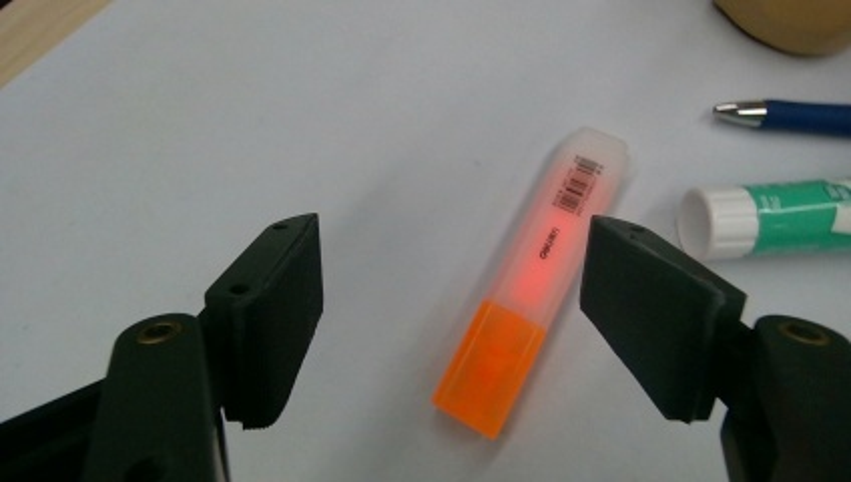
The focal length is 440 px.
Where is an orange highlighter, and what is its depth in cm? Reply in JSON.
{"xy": [480, 386], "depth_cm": 14.2}
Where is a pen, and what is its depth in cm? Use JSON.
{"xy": [761, 115], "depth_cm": 16.6}
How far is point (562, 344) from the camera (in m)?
0.16
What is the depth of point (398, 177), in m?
0.18
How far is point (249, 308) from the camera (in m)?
0.07
